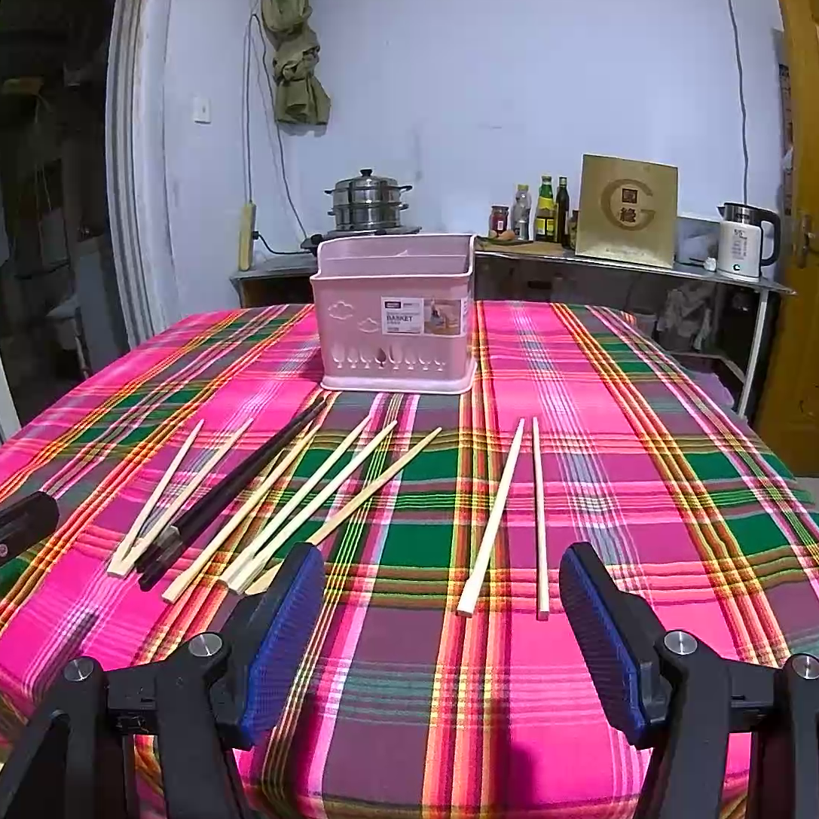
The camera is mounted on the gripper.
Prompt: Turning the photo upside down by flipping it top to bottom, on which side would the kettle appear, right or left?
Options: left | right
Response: right

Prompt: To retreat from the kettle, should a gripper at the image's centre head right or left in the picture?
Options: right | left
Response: left

